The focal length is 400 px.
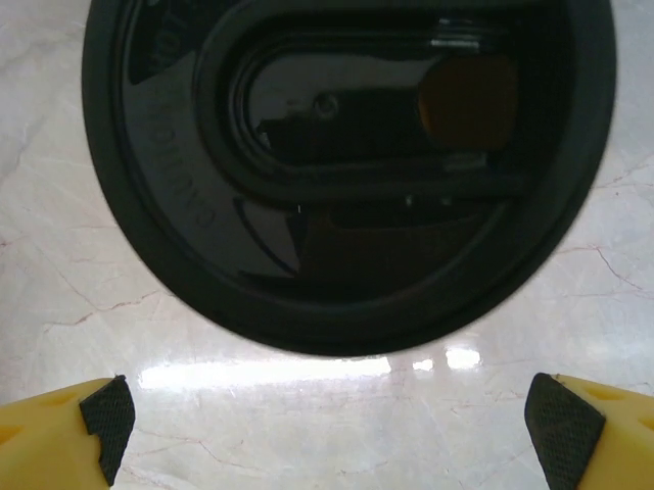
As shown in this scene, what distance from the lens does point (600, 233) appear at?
0.560 ft

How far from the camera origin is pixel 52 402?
77mm

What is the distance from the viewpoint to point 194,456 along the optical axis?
217 mm

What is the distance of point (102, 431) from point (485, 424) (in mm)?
176

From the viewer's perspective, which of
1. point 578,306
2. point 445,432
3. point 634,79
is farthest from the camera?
point 445,432

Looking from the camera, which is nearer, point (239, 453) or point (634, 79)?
point (634, 79)

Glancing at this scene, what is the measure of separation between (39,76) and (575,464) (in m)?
0.238

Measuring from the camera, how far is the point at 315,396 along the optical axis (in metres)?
0.202

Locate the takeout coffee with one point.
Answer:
[347, 255]

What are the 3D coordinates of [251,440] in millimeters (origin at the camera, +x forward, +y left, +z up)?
(211, 37, -103)

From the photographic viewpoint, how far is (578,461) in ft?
0.247

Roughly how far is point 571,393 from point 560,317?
0.392 feet

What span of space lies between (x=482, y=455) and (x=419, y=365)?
59 millimetres

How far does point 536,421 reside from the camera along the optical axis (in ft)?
0.291

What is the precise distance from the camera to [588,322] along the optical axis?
180 mm

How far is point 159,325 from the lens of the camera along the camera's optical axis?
7.96 inches

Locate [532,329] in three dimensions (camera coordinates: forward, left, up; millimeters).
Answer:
(183, -97, -38)

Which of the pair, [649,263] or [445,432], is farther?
[445,432]
